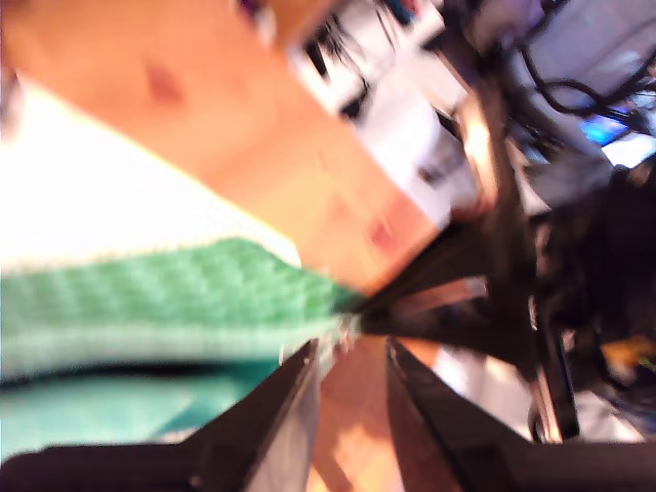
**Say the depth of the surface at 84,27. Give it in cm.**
Roughly 34.2 cm.

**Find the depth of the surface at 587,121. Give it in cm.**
It's about 185.9 cm away.

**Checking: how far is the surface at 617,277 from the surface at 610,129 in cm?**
Roughly 199.2 cm.

